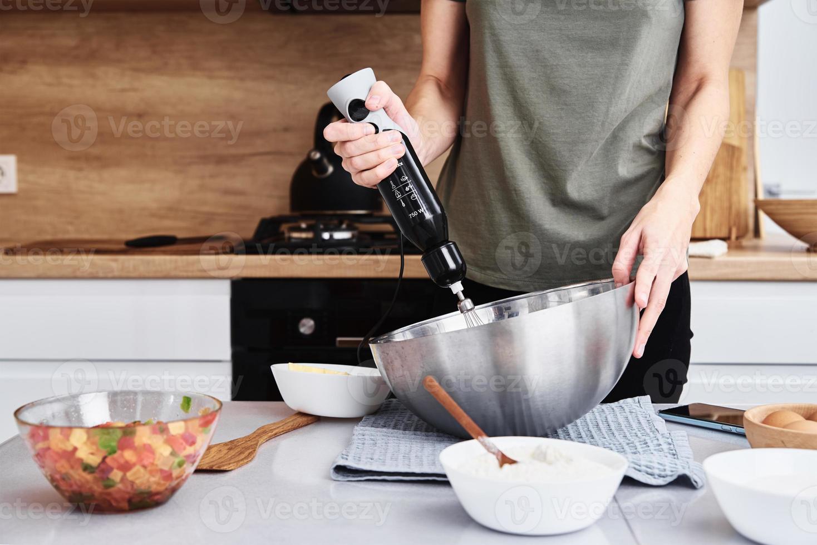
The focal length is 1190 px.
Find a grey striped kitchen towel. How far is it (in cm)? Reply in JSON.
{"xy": [600, 425], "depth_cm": 145.2}
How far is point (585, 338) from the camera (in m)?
1.316
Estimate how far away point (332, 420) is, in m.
1.545
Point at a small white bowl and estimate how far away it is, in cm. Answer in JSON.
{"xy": [532, 495], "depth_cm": 111.1}
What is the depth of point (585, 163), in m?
1.902
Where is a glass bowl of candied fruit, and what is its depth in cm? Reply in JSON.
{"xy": [118, 444], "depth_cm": 115.5}
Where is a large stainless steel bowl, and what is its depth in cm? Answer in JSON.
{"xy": [517, 358], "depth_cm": 129.2}
